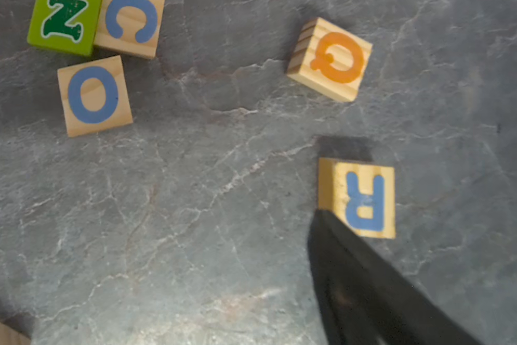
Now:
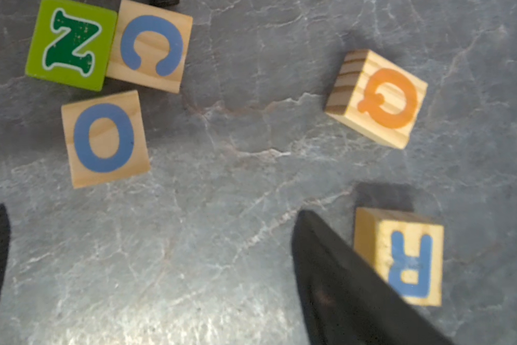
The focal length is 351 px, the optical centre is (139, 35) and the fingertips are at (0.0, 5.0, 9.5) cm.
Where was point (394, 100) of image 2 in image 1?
[343, 58]
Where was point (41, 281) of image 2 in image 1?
[43, 223]
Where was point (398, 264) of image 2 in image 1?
[354, 201]
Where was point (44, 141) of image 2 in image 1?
[45, 104]
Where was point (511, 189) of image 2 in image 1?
[462, 141]
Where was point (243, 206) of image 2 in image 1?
[217, 157]
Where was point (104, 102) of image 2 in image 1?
[92, 65]
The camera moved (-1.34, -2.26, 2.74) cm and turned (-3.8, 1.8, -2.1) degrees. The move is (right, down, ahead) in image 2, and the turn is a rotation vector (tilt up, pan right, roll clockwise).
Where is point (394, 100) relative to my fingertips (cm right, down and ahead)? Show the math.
Same point in image 1: (343, 58)
Lens distortion: small
Corrected for the turn = (343, 58) rotated by (3.8, -1.8, 2.1) degrees = (327, 42)
Shift in x = 327 - 394 = -67 px
Pixels from centre = 327 - 139 = 188 px
Depth = (focal length * move right - pixels from centre * move ahead) / shift = (351 * (-1.34) - 188 * 2.74) / (-67) = (-470.34 - 515.12) / (-67) = -985.46 / (-67) = 14.7 cm
Right of the camera = (x - centre x) * depth / focal length = (394 - 139) * 14.7 / 351 = 10.7 cm
Down from the camera = (y - centre y) * depth / focal length = (100 - 35) * 14.7 / 351 = 2.7 cm
Offset = (right, down, depth) - fingertips = (10.7, 2.7, 14.7) - (0.0, 5.0, 9.5) = (10.7, -2.3, 5.2) cm
Between the fingers? no
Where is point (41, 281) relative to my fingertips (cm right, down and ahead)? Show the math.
Same point in image 1: (43, 223)
Lens distortion: small
Corrected for the turn = (43, 223) rotated by (3.8, -1.8, 2.1) degrees = (28, 192)
Shift in y = 192 - 281 = -89 px
Pixels from centre = 192 - 35 = 157 px
Depth = (focal length * move down - pixels from centre * move ahead) / shift = (351 * (-2.26) - 157 * 2.74) / (-89) = (-793.26 - 430.18) / (-89) = -1223.44 / (-89) = 13.7 cm
Right of the camera ≈ -3.9 cm
Down from the camera ≈ 9.0 cm
Offset = (right, down, depth) - fingertips = (-3.9, 9.0, 13.7) - (0.0, 5.0, 9.5) = (-3.9, 4.0, 4.2) cm
Between the fingers? no
